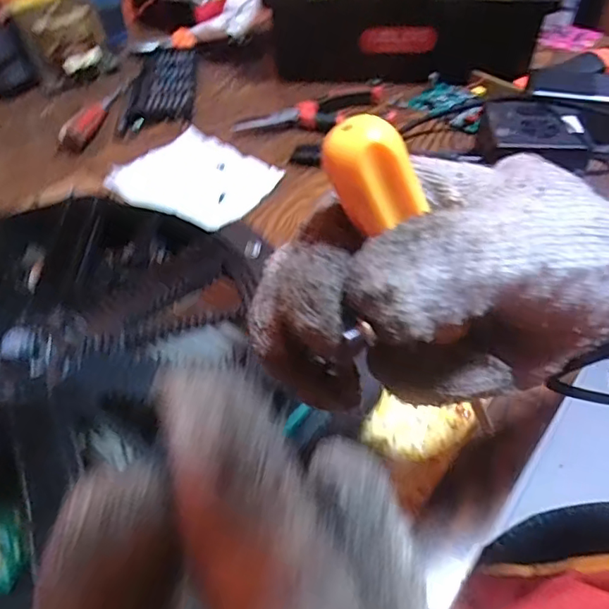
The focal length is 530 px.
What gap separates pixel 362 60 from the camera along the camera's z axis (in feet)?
2.058

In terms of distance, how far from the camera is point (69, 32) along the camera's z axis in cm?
55.0

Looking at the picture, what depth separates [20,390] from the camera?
9.44 inches

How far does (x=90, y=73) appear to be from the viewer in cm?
60.3

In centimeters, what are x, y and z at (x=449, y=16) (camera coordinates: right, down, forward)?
(14.2, -28.2, 52.2)

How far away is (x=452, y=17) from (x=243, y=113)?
225 millimetres

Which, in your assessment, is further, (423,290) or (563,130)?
(563,130)

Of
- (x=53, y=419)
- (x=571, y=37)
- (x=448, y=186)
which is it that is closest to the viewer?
(x=448, y=186)

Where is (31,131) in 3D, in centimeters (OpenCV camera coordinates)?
(-27.6, -17.5, 53.9)

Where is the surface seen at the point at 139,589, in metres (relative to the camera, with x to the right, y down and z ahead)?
(-0.027, 0.046, 0.087)

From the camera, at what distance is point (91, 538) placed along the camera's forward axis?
0.092 meters

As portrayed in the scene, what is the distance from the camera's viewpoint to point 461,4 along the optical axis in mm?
509

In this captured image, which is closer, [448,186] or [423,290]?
[423,290]

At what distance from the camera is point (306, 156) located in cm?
48.7

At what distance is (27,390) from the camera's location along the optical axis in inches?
9.46

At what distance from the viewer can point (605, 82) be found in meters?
0.475

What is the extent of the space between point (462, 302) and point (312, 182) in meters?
0.342

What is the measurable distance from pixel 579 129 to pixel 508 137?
0.058 meters

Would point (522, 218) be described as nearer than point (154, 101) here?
Yes

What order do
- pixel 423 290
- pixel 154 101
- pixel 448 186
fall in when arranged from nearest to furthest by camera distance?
pixel 423 290
pixel 448 186
pixel 154 101

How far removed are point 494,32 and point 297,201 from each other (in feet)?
0.934

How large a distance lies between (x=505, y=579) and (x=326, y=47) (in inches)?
22.14

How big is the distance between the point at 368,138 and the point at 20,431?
0.195 meters
